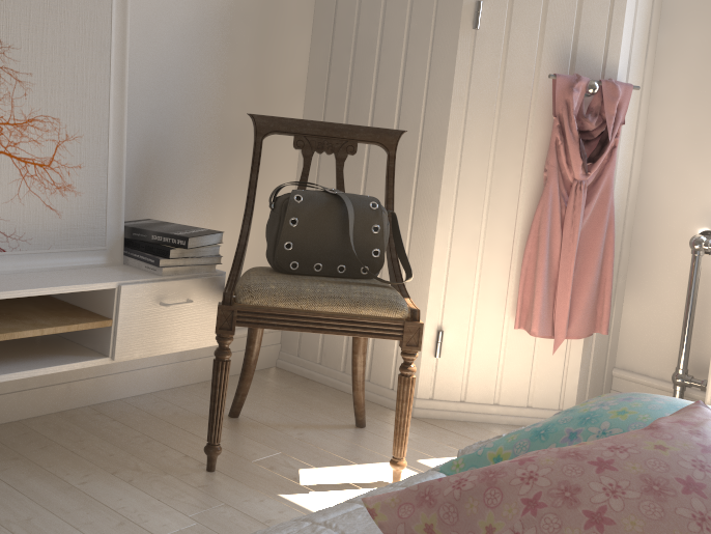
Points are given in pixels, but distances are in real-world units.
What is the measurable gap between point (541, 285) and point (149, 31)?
1399mm

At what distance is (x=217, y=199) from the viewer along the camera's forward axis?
116 inches

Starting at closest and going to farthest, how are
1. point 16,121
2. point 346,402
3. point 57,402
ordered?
point 16,121 < point 57,402 < point 346,402

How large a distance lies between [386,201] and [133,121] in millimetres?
776

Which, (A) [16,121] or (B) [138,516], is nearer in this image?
(B) [138,516]

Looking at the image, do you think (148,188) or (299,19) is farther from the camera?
(299,19)

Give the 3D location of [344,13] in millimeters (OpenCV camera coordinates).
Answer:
(-36, -857, 3033)

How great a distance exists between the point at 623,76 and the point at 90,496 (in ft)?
6.48

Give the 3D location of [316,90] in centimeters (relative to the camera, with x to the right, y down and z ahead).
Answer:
(-13, -61, 313)

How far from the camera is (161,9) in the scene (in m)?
2.61

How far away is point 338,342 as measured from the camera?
10.3 feet

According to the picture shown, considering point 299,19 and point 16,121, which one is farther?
point 299,19

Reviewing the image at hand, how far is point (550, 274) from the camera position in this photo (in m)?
2.87

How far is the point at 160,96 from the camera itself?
8.78ft

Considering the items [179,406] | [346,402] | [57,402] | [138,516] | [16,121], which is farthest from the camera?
[346,402]

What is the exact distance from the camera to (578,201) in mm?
2823

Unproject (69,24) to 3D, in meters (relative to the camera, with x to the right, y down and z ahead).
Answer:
(-0.74, -0.63, 2.30)

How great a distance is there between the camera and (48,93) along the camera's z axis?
2.27 meters

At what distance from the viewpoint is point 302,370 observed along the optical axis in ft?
10.6

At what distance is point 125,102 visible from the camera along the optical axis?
8.04 ft

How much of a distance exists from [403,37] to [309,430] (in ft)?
4.11

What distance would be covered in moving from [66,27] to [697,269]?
2.02m

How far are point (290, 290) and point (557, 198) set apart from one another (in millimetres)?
966
